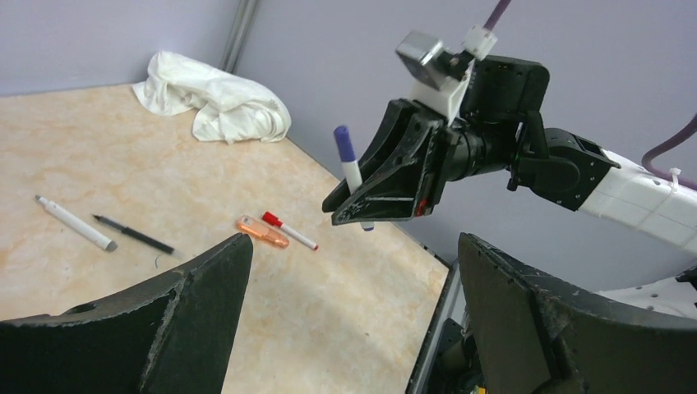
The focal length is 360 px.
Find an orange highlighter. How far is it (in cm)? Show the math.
Pixel: (277, 241)
Opposite edges: (238, 220), (288, 243)
Span in the image = sqrt((288 - 238)^2 + (243 - 220)^2) = 55 px
True span: about 8.5 cm
Depth = focal length * true span / span in the image = 360 * 8.5 / 55 = 55.6 cm
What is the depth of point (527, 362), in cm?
8.8
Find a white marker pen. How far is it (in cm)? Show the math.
Pixel: (73, 222)
Opposite edges: (35, 197), (114, 249)
Span in the image = sqrt((114 - 35)^2 + (249 - 197)^2) = 95 px
True span: about 11.3 cm
Depth = focal length * true span / span in the image = 360 * 11.3 / 95 = 42.8 cm
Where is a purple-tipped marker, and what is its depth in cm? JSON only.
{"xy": [349, 163], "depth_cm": 30.7}
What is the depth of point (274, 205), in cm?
62.5
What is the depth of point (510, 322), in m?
0.10
